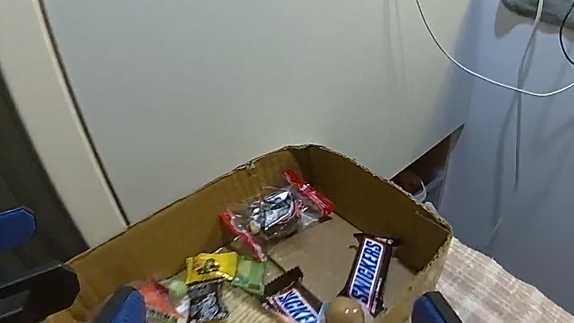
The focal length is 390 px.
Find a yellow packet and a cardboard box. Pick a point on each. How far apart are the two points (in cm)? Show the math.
Yellow packet: at (209, 265), depth ~ 30.0 cm
Cardboard box: at (153, 248), depth ~ 29.5 cm
Gap in the image plane ~ 4.7 cm
Depth gap = 30.0 - 29.5 = 0.5 cm
Distance = sqrt(gap in the image plane**2 + depth gap**2) = sqrt(4.7**2 + 0.5**2) = 4.7 cm
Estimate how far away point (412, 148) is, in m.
0.588
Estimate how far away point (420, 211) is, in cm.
26.3
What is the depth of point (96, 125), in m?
0.266
